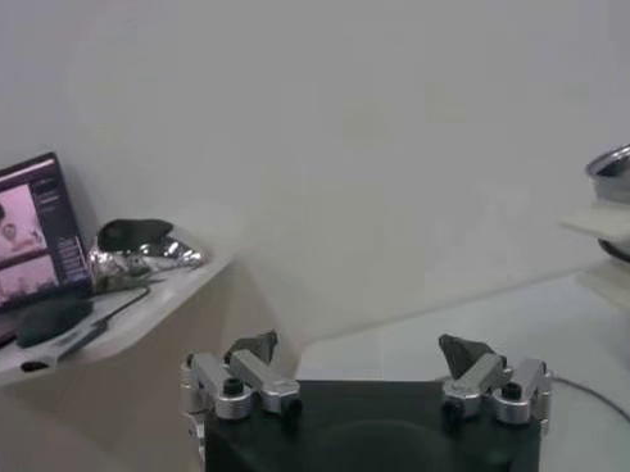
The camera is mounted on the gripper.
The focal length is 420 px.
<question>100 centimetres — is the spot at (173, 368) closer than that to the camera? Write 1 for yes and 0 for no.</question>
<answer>1</answer>
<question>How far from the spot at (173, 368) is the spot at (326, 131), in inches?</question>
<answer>About 20.7 inches.</answer>
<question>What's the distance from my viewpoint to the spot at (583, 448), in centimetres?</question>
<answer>About 36.0 centimetres.</answer>
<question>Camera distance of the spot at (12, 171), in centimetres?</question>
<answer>About 74.4 centimetres.</answer>
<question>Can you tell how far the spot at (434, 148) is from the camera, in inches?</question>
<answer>About 26.0 inches.</answer>
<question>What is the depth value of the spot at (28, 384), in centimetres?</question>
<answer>About 86.1 centimetres.</answer>
